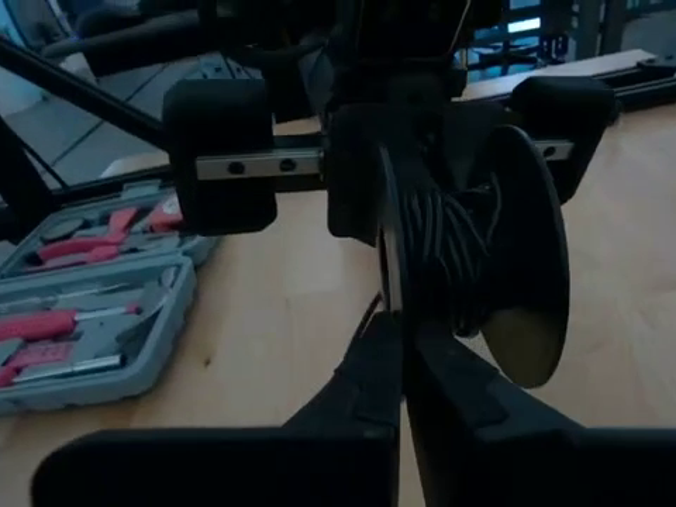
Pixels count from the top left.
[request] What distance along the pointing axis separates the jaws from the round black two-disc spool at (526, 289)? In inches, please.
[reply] 0.6 inches.
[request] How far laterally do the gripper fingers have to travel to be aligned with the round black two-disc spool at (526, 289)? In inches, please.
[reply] 1.3 inches right.
